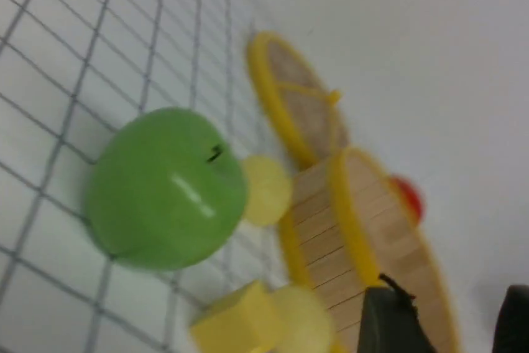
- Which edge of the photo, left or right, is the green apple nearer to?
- left
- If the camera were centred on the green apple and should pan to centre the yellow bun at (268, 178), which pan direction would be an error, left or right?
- left
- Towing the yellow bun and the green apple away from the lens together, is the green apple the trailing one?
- yes
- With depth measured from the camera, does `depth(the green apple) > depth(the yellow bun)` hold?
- no
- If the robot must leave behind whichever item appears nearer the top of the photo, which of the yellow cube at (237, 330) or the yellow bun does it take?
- the yellow cube
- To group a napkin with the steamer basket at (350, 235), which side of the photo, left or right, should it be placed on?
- right
